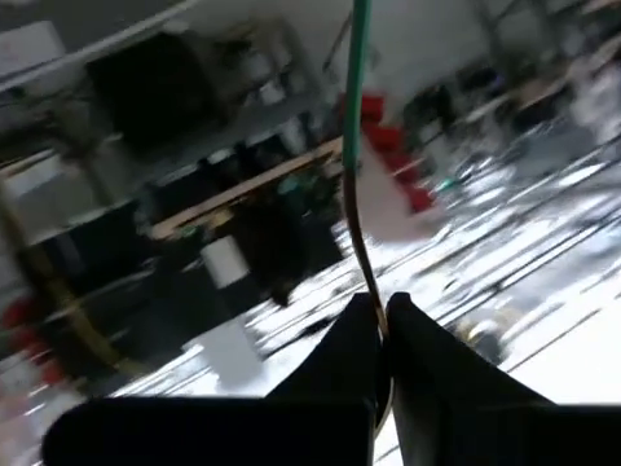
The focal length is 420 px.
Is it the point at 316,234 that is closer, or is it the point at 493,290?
the point at 316,234

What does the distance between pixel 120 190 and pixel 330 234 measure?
52.89 inches

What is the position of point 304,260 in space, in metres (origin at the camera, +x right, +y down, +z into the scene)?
(-0.033, 0.182, 2.738)

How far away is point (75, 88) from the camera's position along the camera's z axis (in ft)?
6.918

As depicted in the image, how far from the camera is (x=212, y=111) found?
2081mm

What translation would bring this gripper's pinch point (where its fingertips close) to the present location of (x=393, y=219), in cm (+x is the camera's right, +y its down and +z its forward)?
(73.4, -13.9, 361.2)

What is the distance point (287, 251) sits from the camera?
271.0 centimetres

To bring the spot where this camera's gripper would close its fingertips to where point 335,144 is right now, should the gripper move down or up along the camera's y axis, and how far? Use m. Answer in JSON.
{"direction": "up", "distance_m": 0.525}

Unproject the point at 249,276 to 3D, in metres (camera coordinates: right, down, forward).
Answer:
(-0.355, 0.255, 2.484)

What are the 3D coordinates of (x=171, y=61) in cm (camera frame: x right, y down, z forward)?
(-66.5, -82.3, 205.0)

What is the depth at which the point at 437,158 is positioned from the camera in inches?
169.80

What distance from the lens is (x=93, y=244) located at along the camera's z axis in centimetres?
242.7

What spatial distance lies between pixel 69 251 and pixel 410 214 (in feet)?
8.683

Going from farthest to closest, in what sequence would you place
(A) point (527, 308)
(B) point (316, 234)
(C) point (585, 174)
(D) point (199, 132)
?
(C) point (585, 174), (A) point (527, 308), (B) point (316, 234), (D) point (199, 132)

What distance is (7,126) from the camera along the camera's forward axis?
7.013 ft

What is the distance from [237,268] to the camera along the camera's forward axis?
2.311 metres

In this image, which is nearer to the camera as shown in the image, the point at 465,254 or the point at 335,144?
the point at 335,144

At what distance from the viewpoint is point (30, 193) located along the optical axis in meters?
2.393

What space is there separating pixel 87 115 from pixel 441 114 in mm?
3301

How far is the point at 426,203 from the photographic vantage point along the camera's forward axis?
3821 mm

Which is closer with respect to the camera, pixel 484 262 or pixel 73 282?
pixel 73 282

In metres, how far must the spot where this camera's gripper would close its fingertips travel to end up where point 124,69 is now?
2.241

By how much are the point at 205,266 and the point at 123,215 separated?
54.7cm

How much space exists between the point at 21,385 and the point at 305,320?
86.03 inches

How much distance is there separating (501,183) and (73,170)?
396.7 centimetres

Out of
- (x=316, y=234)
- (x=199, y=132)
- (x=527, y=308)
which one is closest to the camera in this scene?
(x=199, y=132)

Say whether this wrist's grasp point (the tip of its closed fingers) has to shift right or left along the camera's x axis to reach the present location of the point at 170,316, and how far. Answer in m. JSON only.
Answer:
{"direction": "left", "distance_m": 0.783}
